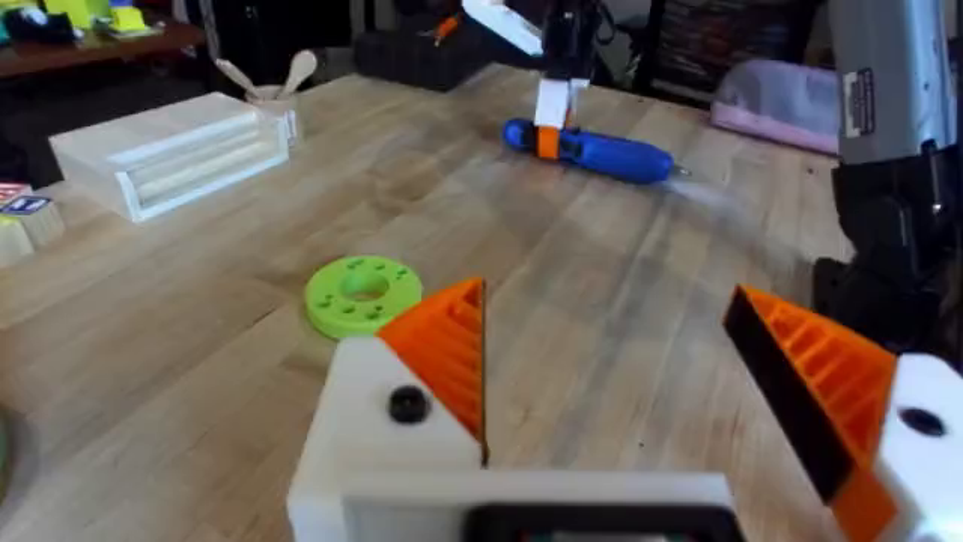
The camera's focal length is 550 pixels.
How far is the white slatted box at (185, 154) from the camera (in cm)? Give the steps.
Physical span ≈ 23.5 cm
Endpoints: (75, 185), (295, 125)
Span in the image = √((295 - 75)² + (185 - 125)²) = 228 px
Distance = focal length × physical span / span in the image = 550 × 23.5 / 228 = 56.7 cm
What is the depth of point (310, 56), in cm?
65.3
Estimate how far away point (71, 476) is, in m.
0.310
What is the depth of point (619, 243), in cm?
55.7
